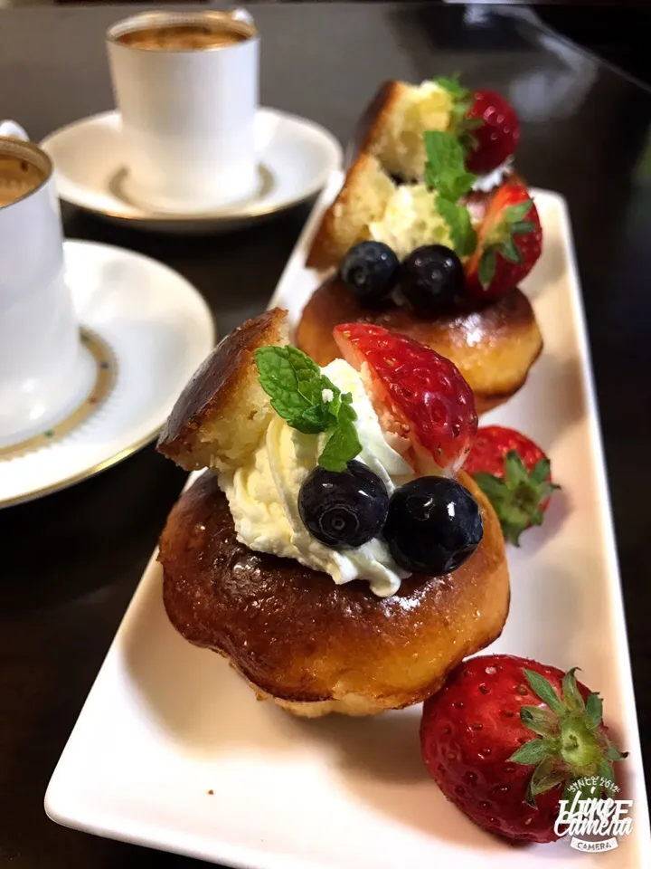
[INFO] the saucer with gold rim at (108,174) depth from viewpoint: 44.9 cm
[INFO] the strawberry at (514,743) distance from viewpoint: 23.4 cm
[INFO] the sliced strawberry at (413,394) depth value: 24.9 cm
